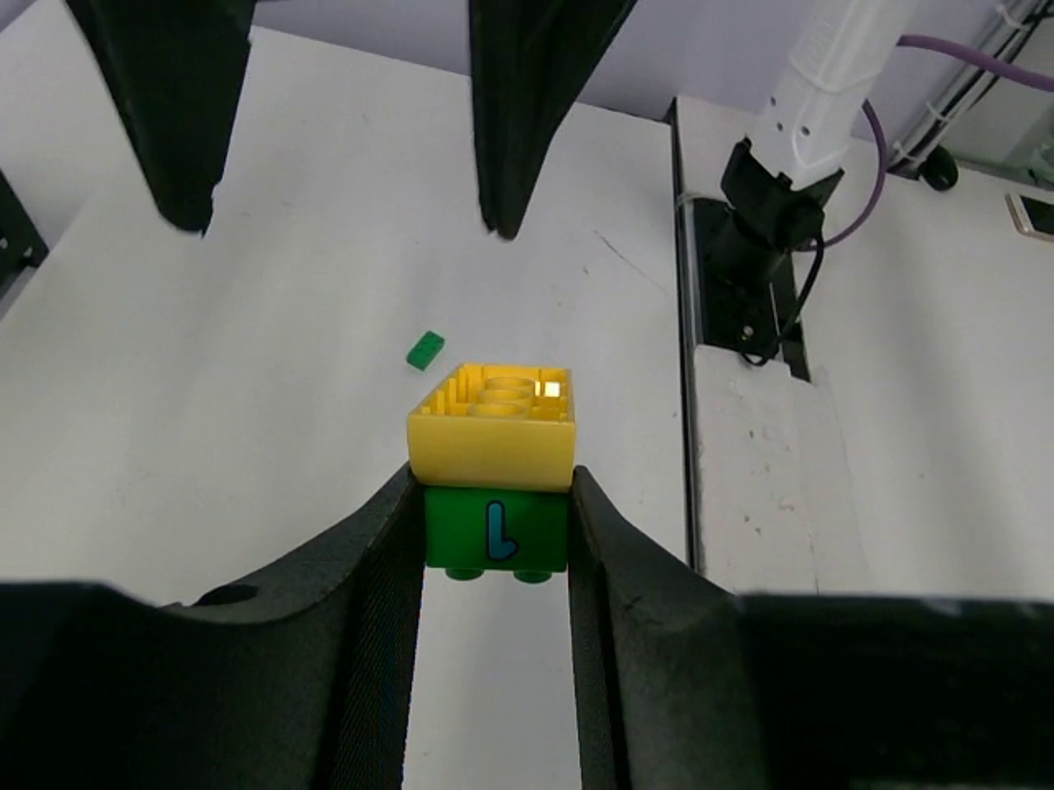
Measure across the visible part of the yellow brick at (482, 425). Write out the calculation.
Real span ≈ 3.1 cm
Endpoints: (409, 422), (574, 430)
Span in pixels = √((574 − 409)² + (430 − 422)²) = 165 px
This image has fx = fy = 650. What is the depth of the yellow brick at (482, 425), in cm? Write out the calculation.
Depth = focal length × real span / span in pixels = 650 × 3.1 / 165 = 12.2 cm
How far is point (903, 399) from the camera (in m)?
0.612
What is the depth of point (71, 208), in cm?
53.4
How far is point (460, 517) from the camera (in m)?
0.132
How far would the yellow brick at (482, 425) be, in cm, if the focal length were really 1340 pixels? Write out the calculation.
Depth = focal length × real span / span in pixels = 1340 × 3.1 / 165 = 25.2 cm
